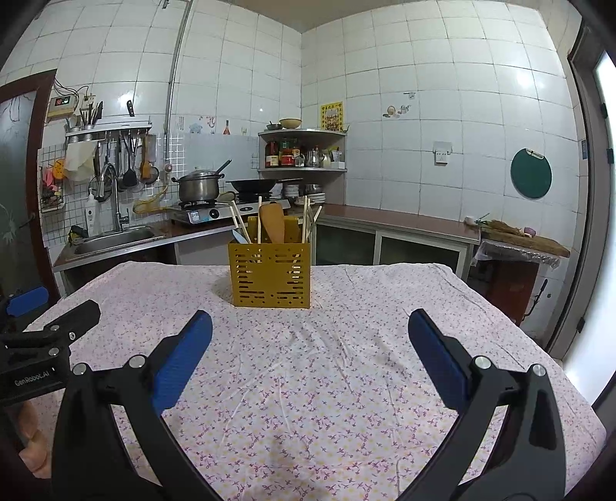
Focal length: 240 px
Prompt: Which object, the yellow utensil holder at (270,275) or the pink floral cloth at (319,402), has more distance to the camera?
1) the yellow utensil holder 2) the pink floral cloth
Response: 1

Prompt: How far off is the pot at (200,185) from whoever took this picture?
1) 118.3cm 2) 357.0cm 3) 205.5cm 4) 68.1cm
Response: 1

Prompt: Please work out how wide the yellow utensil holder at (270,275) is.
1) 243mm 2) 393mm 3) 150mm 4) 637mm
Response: 3

